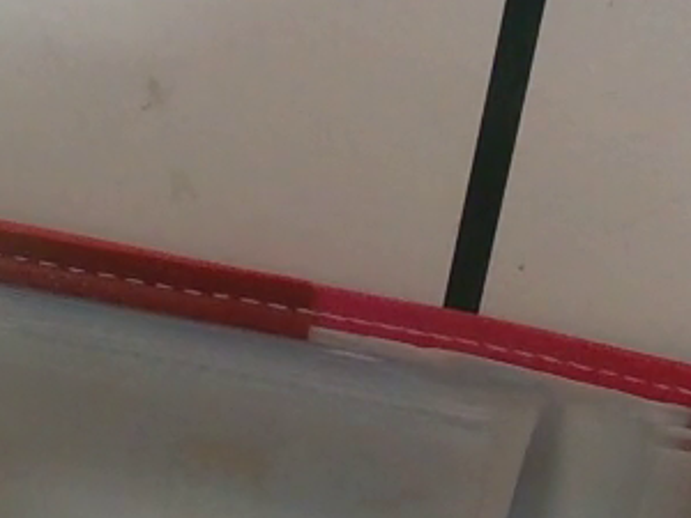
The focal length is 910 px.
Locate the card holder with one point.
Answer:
(35, 263)

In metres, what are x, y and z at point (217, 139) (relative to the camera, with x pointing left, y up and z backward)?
(0.013, 0.012, -0.095)

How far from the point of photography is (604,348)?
100mm

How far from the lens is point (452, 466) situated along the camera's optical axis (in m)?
0.094

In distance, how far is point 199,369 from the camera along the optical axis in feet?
0.298

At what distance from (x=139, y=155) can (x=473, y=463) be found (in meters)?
0.047

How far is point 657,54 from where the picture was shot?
0.094 meters

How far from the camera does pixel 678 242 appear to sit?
98 mm

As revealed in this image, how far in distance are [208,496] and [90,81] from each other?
44mm

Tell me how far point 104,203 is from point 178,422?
2.4cm

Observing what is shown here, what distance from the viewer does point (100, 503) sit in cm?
9.1

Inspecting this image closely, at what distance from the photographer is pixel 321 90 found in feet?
0.307

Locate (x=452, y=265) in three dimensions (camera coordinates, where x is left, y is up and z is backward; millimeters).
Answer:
(-11, -1, -98)

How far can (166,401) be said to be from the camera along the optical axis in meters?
0.091
